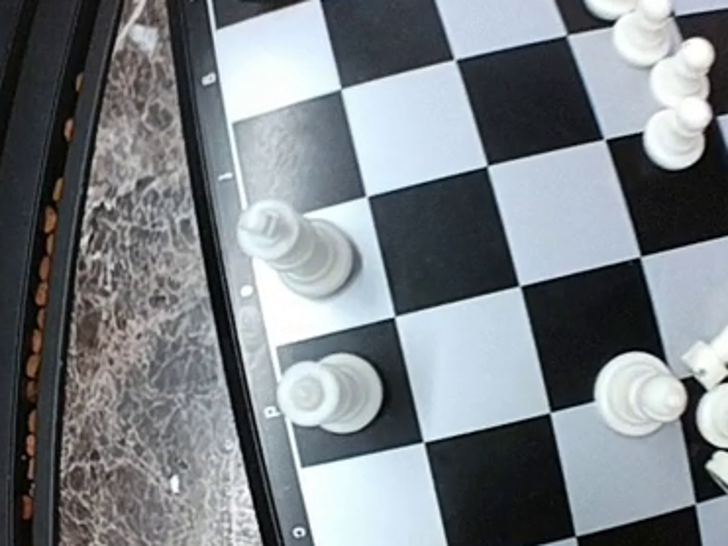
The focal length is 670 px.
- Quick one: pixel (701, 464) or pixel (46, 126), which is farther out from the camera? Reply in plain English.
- From the camera's viewpoint, the farther of pixel (46, 126) and pixel (701, 464) is pixel (46, 126).
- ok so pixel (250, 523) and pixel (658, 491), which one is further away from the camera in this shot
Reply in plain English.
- Of pixel (250, 523) and pixel (658, 491), the more distant from the viewpoint is pixel (250, 523).
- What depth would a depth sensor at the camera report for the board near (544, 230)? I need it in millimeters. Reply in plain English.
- The board near (544, 230) appears at a camera distance of 163 mm.
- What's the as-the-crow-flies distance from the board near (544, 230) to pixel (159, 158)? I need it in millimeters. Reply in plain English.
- distance from the board near (544, 230) to pixel (159, 158) is roughly 118 mm
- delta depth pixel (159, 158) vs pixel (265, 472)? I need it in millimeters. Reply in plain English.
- The depth of pixel (159, 158) minus the depth of pixel (265, 472) comes out to 38 mm.
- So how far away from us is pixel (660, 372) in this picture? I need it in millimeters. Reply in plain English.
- The estimated depth of pixel (660, 372) from the camera is 144 mm.
